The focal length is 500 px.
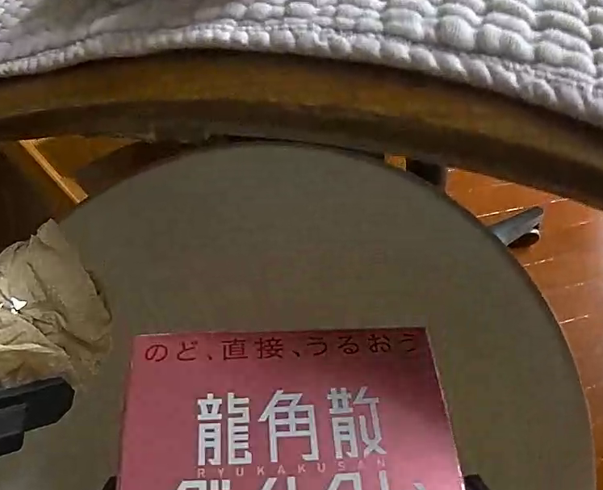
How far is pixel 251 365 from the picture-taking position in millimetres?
116

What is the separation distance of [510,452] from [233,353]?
0.11m

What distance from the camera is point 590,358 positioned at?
912 mm

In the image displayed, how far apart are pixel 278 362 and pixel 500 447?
97mm

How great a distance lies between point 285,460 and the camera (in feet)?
0.33

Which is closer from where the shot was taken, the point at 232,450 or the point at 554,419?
the point at 232,450

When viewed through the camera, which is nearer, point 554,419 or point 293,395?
point 293,395

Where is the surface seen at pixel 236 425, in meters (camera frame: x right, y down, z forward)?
(-0.015, 0.040, 0.105)

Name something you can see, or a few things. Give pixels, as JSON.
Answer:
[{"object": "paper towel", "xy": [24, 320]}]

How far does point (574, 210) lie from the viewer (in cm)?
111.2

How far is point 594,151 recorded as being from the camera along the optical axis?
0.296 feet

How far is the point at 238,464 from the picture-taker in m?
0.10

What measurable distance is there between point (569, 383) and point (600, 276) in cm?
103.7

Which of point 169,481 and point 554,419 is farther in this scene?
point 554,419

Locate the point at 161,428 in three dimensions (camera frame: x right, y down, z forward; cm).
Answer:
(-3.2, 4.0, 10.4)

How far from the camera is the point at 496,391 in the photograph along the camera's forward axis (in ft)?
0.54

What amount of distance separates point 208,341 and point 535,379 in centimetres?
11.6

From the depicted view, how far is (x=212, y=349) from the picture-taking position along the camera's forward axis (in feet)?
0.39
